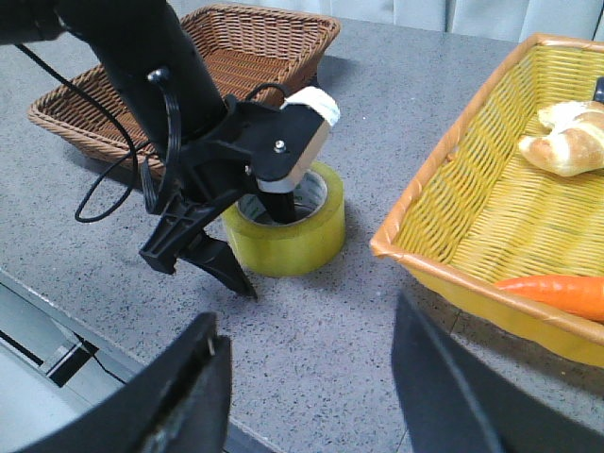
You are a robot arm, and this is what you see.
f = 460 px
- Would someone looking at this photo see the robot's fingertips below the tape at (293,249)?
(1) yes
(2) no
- (1) yes
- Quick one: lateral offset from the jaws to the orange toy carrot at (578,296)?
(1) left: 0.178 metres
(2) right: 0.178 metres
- (2) right: 0.178 metres
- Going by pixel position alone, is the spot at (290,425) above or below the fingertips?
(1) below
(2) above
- (1) below
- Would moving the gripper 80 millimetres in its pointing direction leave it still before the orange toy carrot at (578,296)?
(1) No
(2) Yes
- (2) Yes
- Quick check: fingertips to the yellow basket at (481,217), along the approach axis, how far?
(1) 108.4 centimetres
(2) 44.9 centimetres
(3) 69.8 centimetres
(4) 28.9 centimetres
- (4) 28.9 centimetres
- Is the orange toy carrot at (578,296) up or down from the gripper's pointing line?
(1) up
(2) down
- (2) down
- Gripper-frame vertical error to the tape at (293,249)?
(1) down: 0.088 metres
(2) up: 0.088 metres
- (1) down: 0.088 metres
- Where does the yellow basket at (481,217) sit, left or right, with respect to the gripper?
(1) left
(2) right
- (2) right
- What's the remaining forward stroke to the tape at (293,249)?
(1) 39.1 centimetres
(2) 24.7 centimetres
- (2) 24.7 centimetres
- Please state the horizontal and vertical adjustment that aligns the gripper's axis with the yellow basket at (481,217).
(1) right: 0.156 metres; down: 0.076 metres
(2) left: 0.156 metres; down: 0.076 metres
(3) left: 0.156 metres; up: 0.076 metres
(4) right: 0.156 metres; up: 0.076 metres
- (1) right: 0.156 metres; down: 0.076 metres
